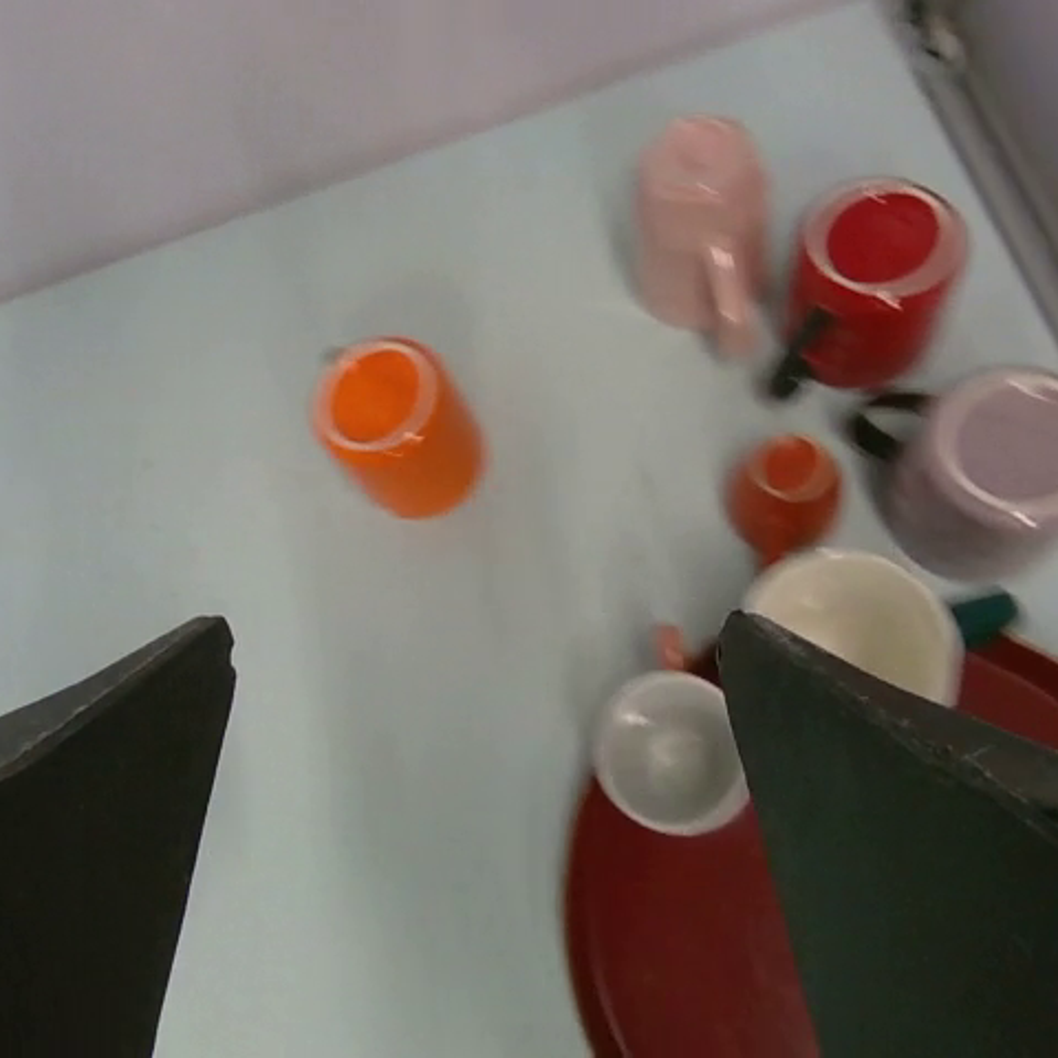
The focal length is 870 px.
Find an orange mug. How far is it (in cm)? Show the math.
Location: (395, 424)
Edge pixels: (345, 348), (451, 507)
Apparent size = sqrt((451 - 345)^2 + (507 - 348)^2) = 191 px
Actual size: about 11.6 cm
Distance = focal length * actual size / apparent size = 870 * 11.6 / 191 = 52.8 cm
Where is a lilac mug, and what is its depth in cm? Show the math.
Location: (1012, 461)
Edge pixels: (961, 381), (1035, 558)
Apparent size = sqrt((1035 - 961)^2 + (558 - 381)^2) = 192 px
Actual size: about 9.1 cm
Distance = focal length * actual size / apparent size = 870 * 9.1 / 192 = 41.2 cm
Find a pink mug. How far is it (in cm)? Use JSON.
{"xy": [699, 175], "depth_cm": 45.1}
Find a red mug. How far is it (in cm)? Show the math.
Location: (880, 258)
Edge pixels: (855, 385), (896, 180)
Apparent size = sqrt((896 - 855)^2 + (385 - 180)^2) = 209 px
Actual size: about 11.0 cm
Distance = focal length * actual size / apparent size = 870 * 11.0 / 209 = 45.8 cm
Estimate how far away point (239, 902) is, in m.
0.50
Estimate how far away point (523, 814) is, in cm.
47.5
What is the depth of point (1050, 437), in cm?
38.6
